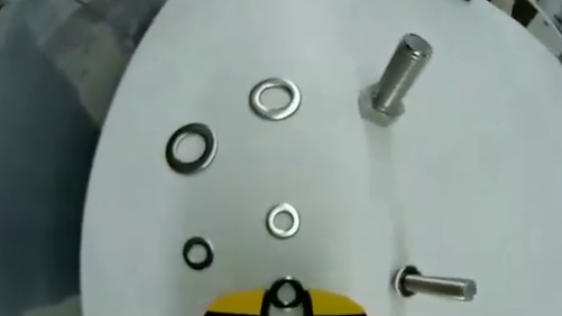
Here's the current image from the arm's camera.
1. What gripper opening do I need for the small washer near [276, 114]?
Somewhere near 3.5 centimeters.
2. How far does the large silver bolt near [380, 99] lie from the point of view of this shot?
Approximately 13.6 centimeters.
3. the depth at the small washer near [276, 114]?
Maybe 15.3 centimeters.
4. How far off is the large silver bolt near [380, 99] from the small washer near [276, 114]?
They're about 7.0 centimeters apart.
